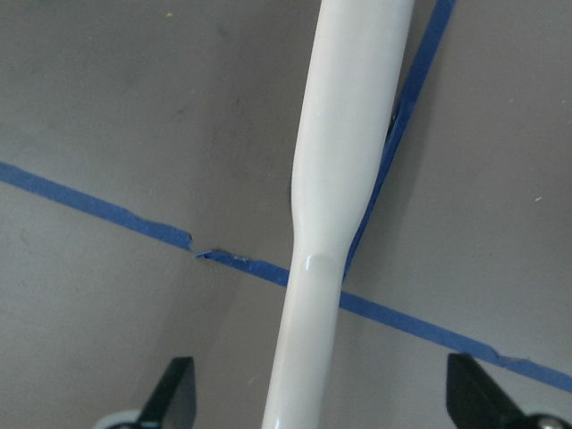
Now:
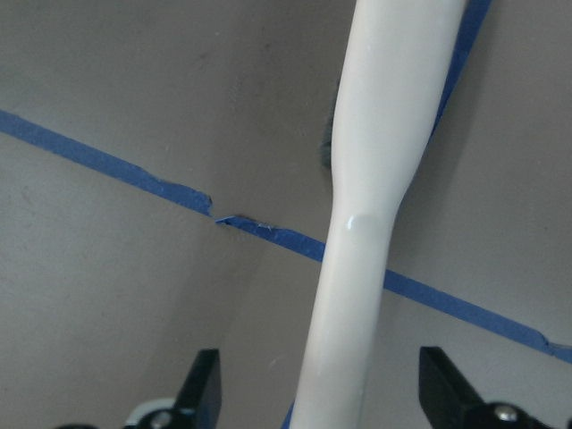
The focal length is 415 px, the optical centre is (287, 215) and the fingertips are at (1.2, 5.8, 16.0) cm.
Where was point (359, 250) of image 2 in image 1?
[315, 286]
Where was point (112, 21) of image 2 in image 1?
[99, 81]
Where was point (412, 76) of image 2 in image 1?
[356, 136]
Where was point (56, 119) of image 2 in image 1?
[50, 168]
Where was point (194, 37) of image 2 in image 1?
[172, 94]
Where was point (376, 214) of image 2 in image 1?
[329, 253]
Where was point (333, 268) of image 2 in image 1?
[293, 302]
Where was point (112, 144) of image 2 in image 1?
[101, 189]
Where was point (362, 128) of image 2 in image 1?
[315, 181]
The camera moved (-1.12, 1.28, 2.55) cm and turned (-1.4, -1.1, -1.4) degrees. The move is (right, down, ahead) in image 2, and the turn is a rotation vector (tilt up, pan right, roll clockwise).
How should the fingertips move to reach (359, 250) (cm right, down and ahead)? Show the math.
Match in image 1: (315, 286)
Lens distortion: small
Without the rotation = (315, 286) rotated by (1.4, 1.1, 1.4) degrees = (321, 276)
Parallax in x = 321 - 359 = -38 px
Pixels from centre = 321 - 287 = 34 px
Depth = (focal length * move right - pixels from centre * move ahead) / parallax = (415 * (-1.12) - 34 * 2.55) / (-38) = (-464.8 - 86.7) / (-38) = -551.5 / (-38) = 14.5 cm
Right of the camera = (x - centre x) * depth / focal length = (359 - 287) * 14.5 / 415 = 2.5 cm
Down from the camera = (y - centre y) * depth / focal length = (250 - 215) * 14.5 / 415 = 1.2 cm
From the fingertips = (right, down, depth) - fingertips = (2.5, 1.2, 14.5) - (1.2, 5.8, 16.0) = (1.3, -4.6, -1.5) cm
Is that point where the fingertips would close? no
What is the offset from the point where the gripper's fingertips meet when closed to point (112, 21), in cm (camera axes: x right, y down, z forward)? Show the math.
Match in image 1: (99, 81)
Lens distortion: small
Without the rotation = (99, 81) rotated by (1.4, 1.1, 1.4) degrees = (110, 66)
Parallax in y = 66 - 21 = 45 px
Pixels from centre = 66 - 215 = -149 px
Depth = (focal length * move down - pixels from centre * move ahead) / parallax = (415 * 1.28 - (-149) * 2.55) / 45 = (531.2 - (-379.95)) / 45 = 911.15 / 45 = 20.2 cm
Right of the camera = (x - centre x) * depth / focal length = (112 - 287) * 20.2 / 415 = -8.5 cm
Down from the camera = (y - centre y) * depth / focal length = (21 - 215) * 20.2 / 415 = -9.4 cm
From the fingertips = (right, down, depth) - fingertips = (-8.5, -9.4, 20.2) - (1.2, 5.8, 16.0) = (-9.7, -15.2, 4.2) cm
Is that point where the fingertips would close? no
